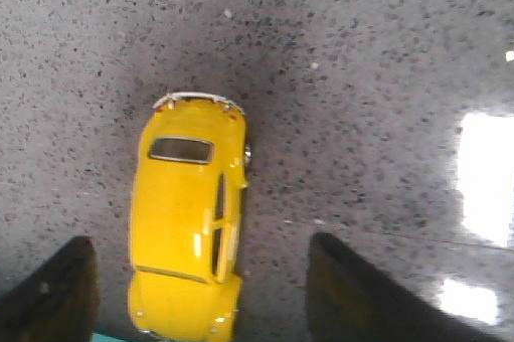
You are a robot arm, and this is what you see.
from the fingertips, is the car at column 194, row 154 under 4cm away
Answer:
no
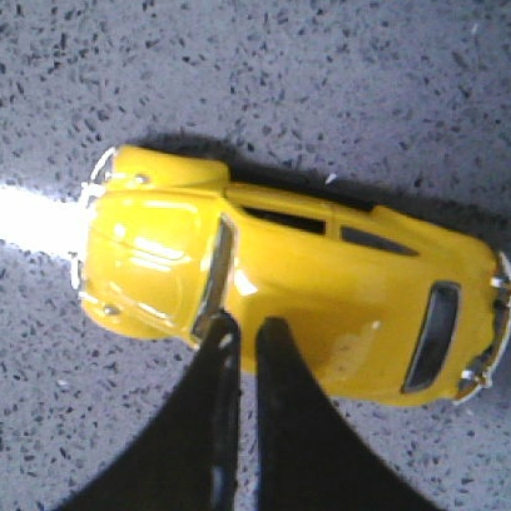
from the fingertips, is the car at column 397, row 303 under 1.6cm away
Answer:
no
